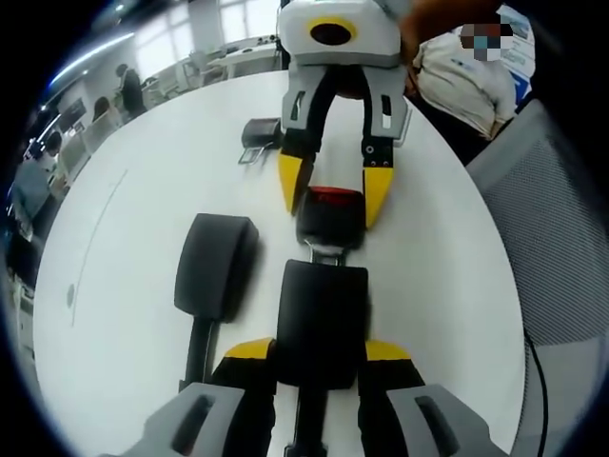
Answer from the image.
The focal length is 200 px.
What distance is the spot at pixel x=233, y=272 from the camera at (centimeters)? Roughly 12.6 cm
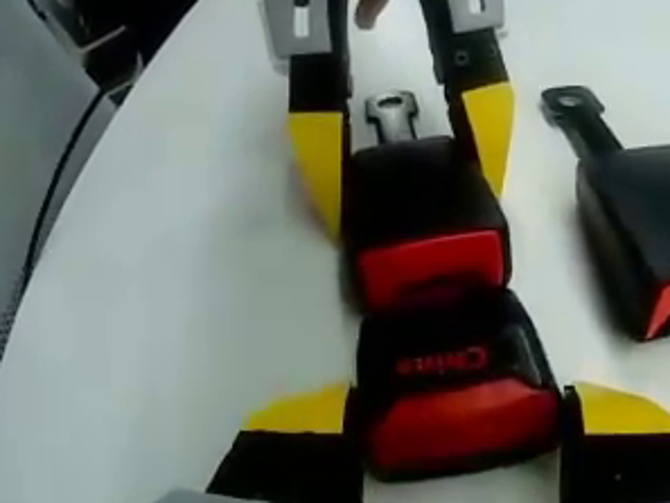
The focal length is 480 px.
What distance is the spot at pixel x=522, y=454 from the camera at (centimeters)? Roughly 10.9 cm
